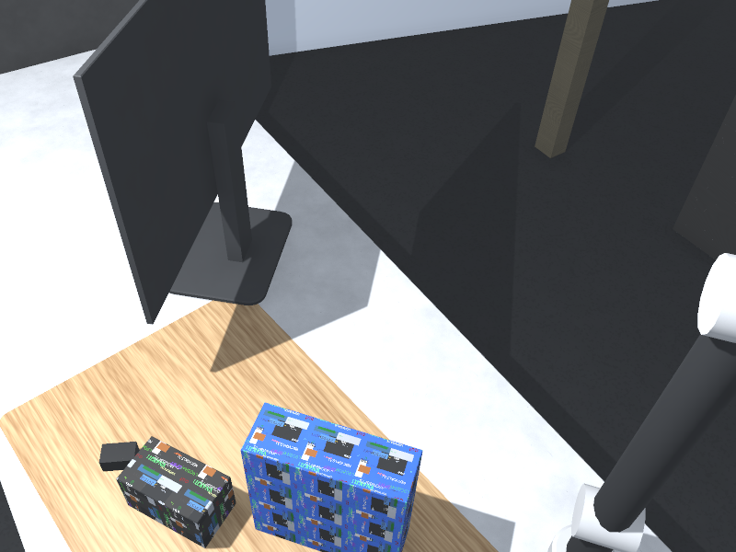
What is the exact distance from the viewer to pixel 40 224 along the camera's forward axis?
122.3 centimetres

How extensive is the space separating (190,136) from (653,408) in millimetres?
646

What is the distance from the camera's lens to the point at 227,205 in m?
1.077

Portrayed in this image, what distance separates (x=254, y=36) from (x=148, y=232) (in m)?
0.451

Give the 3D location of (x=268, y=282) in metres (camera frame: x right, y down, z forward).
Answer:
(-0.160, 0.011, 1.135)

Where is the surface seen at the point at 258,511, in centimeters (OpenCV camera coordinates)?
(-12.7, 27.3, 82.2)

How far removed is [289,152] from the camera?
2.503 meters

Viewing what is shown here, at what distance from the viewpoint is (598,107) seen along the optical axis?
2.772 metres

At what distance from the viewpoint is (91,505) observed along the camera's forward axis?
34.62 inches

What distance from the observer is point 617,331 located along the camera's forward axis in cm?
198.7

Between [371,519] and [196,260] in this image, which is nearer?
[371,519]

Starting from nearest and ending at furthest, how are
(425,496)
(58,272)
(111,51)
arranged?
(111,51), (425,496), (58,272)

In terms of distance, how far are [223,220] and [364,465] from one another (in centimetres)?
52.3

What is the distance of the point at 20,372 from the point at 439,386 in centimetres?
60.0

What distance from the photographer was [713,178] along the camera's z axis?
2.089 meters

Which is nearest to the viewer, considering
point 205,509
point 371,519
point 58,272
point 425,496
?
point 371,519

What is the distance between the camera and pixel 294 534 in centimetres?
83.8

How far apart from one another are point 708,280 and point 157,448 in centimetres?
64.7

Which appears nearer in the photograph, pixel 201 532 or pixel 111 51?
pixel 111 51

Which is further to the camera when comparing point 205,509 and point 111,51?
point 205,509

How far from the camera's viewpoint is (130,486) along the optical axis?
2.706 ft

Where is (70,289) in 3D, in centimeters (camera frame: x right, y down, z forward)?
(-47.3, 2.1, 112.4)

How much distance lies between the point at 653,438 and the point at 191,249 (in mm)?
812
